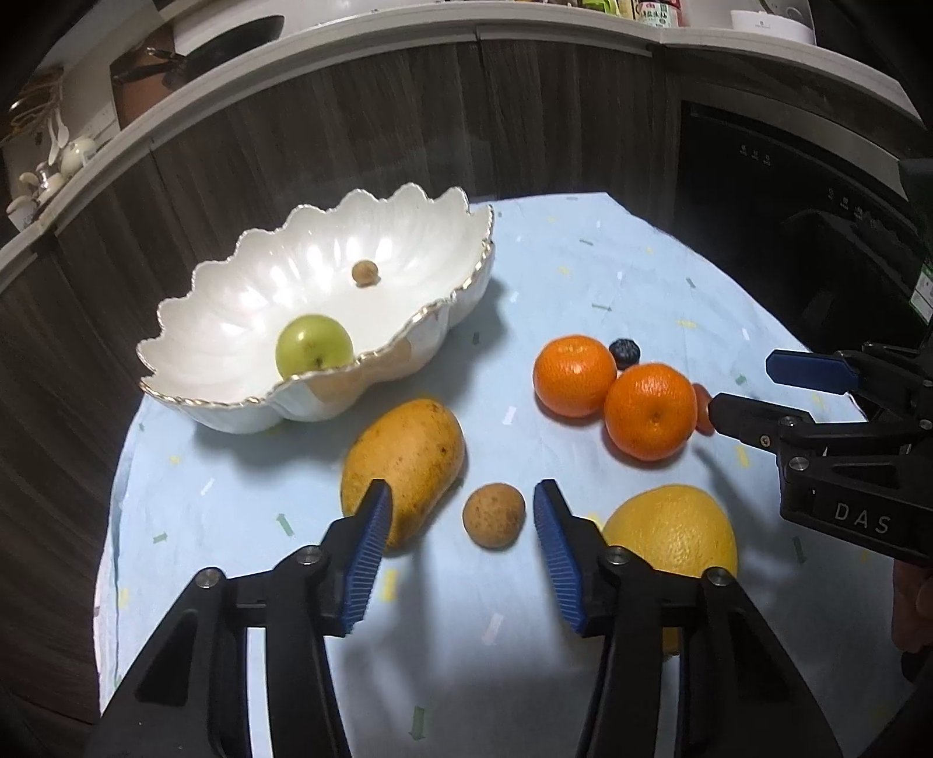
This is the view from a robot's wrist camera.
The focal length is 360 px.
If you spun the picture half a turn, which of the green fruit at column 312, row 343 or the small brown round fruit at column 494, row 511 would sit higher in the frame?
The small brown round fruit
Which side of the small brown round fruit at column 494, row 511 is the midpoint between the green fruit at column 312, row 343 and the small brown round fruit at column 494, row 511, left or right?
Left
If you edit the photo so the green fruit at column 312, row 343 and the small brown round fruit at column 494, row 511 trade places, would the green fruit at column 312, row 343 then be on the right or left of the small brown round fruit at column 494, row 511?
Right
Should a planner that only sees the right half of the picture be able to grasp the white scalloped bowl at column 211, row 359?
No
